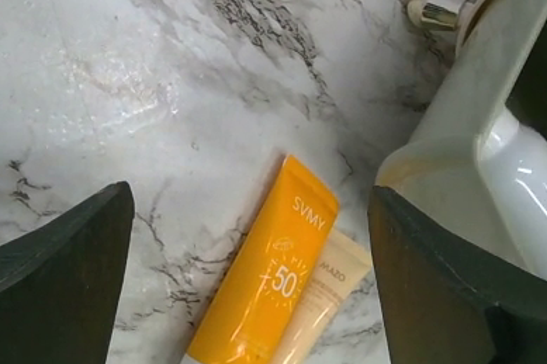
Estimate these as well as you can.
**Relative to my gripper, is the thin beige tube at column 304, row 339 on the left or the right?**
right

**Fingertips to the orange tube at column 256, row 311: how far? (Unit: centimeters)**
approximately 8.9 cm

